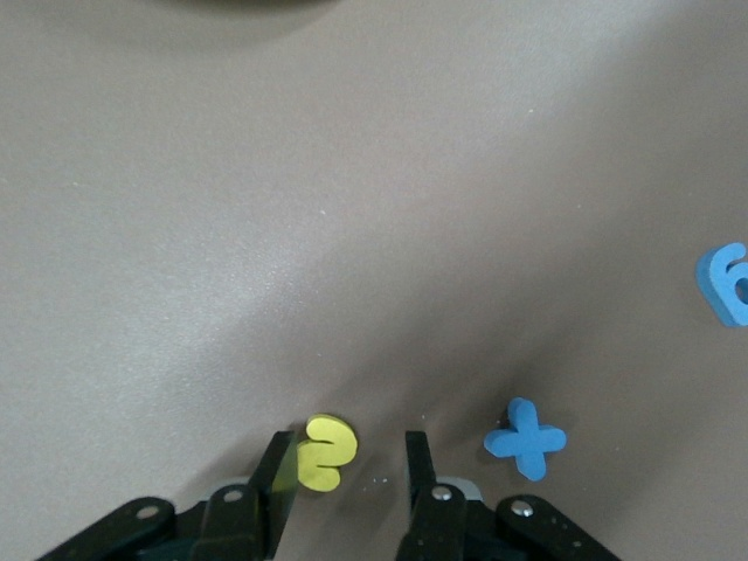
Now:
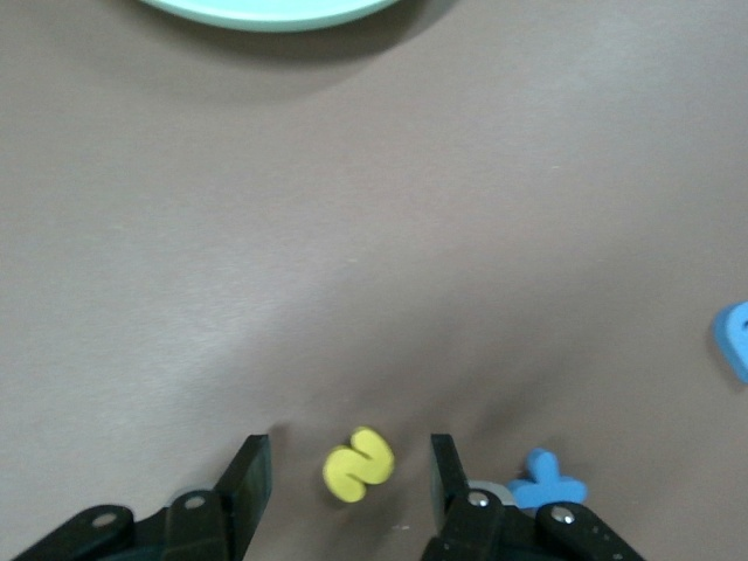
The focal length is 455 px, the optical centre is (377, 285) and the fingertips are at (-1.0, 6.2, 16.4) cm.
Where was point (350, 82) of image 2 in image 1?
[313, 27]
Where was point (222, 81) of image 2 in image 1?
[178, 28]
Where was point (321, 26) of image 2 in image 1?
out of view
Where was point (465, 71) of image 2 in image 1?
[434, 13]
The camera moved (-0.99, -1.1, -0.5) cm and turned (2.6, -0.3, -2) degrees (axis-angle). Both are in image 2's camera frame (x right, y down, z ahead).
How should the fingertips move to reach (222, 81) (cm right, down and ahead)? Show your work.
In image 1: (178, 28)
Lens distortion: small
Corrected for the turn = (178, 28) rotated by (-2.6, 0.3, 2) degrees = (194, 49)
Shift in y = 49 - 81 = -32 px
Pixels from centre = 49 - 285 = -236 px
Depth = (focal length * move down - pixels from centre * move ahead) / shift = (455 * (-1.1) - (-236) * (-0.5)) / (-32) = (-500.5 - 118) / (-32) = -618.5 / (-32) = 19.3 cm
Right of the camera = (x - centre x) * depth / focal length = (222 - 377) * 19.3 / 455 = -6.6 cm
Down from the camera = (y - centre y) * depth / focal length = (81 - 285) * 19.3 / 455 = -8.7 cm
From the fingertips = (right, down, depth) - fingertips = (-6.6, -8.7, 19.3) - (-1.0, 6.2, 16.4) = (-5.6, -14.9, 2.9) cm
Would closing now pinch that exact spot? no
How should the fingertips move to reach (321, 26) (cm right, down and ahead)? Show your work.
In image 1: out of view, so can't triangulate
Estimated depth ~ 17.7 cm
Right of the camera = (x - centre x) * depth / focal length = (321 - 377) * 17.7 / 455 = -2.2 cm
Down from the camera = (y - centre y) * depth / focal length = (26 - 285) * 17.7 / 455 = -10.1 cm
From the fingertips = (right, down, depth) - fingertips = (-2.2, -10.1, 17.7) - (-1.0, 6.2, 16.4) = (-1.2, -16.3, 1.3) cm
Would closing now pinch that exact spot? no
